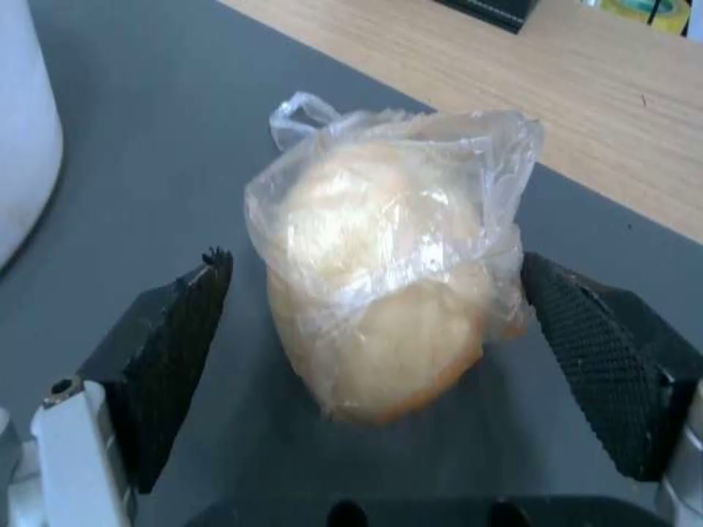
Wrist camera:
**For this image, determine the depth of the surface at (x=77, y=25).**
About 246 mm from the camera.

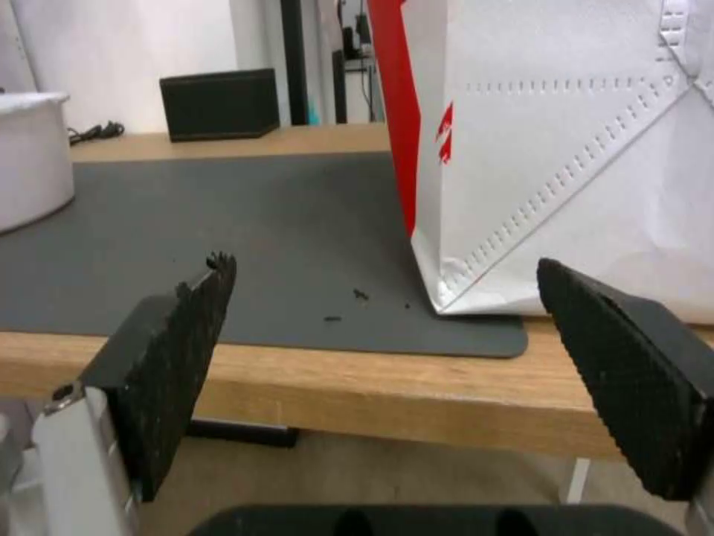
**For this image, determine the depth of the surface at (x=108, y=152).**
About 704 mm from the camera.

